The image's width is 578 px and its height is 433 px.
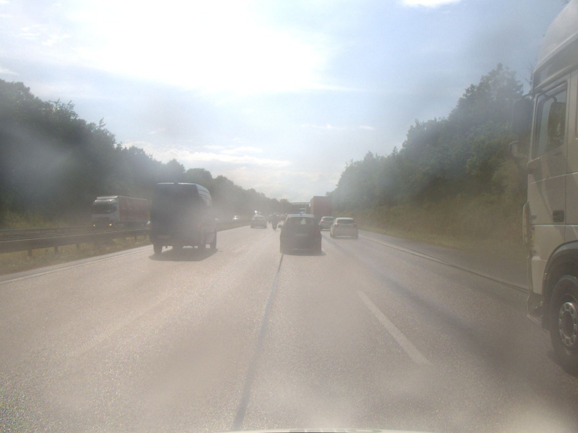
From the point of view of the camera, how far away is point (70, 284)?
509 inches

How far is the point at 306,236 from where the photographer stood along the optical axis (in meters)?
23.4

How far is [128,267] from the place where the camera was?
16.8 m

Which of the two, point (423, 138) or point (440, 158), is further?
point (423, 138)

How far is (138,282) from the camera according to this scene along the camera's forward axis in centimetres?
1310

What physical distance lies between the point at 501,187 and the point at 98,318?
38.2m

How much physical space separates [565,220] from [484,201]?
37841mm

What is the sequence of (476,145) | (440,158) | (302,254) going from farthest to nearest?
(440,158) → (476,145) → (302,254)

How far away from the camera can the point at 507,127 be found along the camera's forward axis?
50.7m

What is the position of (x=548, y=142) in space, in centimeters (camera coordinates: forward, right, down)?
(614, 277, -75)

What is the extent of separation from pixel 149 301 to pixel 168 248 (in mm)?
10990

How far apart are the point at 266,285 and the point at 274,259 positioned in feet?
25.2

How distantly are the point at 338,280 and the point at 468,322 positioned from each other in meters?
5.45

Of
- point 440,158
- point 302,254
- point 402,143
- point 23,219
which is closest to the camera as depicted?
point 302,254

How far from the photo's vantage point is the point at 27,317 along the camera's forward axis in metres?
8.73

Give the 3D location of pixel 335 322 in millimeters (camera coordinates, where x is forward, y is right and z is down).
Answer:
(8301, 657, 1443)

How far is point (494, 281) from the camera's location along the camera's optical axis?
544 inches

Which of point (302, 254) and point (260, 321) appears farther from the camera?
point (302, 254)

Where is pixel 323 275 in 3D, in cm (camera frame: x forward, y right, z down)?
(1506, 90, 144)

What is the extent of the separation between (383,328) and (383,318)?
0.80 m

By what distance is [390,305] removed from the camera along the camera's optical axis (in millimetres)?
10040

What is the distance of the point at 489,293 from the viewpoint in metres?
11.5

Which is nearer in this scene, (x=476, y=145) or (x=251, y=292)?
(x=251, y=292)
